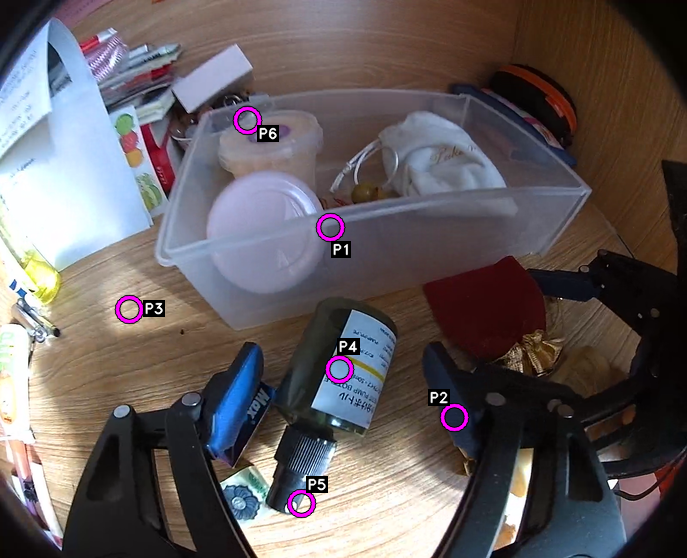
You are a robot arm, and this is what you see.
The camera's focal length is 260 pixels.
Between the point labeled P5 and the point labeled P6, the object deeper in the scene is the point labeled P6.
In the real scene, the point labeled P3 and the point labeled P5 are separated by 17.0 cm, point to point.
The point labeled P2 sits 7.5 cm from the camera.
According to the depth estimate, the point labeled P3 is 14.5 cm from the camera.
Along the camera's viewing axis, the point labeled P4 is 9.0 cm out.
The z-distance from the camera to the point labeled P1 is 9.5 cm.
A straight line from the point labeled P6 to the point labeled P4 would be 17.4 cm long.
